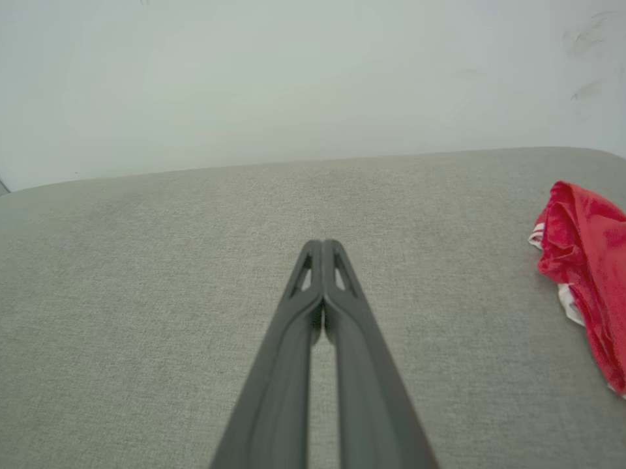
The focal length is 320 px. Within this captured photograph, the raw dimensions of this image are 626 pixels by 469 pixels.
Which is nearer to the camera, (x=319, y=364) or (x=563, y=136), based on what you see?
(x=319, y=364)

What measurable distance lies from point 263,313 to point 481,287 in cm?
17.6

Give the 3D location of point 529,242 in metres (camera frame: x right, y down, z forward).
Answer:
(0.196, 0.007, 0.282)

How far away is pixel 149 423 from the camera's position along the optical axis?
0.21 m

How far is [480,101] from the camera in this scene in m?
0.56

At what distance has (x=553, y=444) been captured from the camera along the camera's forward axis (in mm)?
173

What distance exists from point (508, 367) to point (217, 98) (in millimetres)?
641

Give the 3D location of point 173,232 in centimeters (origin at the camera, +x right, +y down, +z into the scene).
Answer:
(-16.0, -0.3, 37.0)

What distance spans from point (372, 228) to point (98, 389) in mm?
267

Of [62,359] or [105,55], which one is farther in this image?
[105,55]

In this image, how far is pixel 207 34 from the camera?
1.844 feet

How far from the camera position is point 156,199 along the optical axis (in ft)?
1.46

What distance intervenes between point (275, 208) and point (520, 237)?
254mm

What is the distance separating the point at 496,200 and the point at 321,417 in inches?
11.04

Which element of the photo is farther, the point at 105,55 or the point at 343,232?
the point at 105,55

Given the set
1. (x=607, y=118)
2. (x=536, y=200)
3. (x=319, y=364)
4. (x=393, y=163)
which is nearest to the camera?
(x=319, y=364)

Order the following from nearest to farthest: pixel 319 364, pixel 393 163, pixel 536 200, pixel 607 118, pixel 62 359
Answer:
pixel 319 364, pixel 62 359, pixel 536 200, pixel 393 163, pixel 607 118

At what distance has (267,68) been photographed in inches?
22.90

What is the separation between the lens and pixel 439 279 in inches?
10.33

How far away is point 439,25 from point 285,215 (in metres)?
0.42

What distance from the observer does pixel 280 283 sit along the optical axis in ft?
0.93

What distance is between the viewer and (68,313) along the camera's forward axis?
0.30 metres

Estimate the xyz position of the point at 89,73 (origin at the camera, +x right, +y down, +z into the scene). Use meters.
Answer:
(-0.458, -0.330, 0.643)
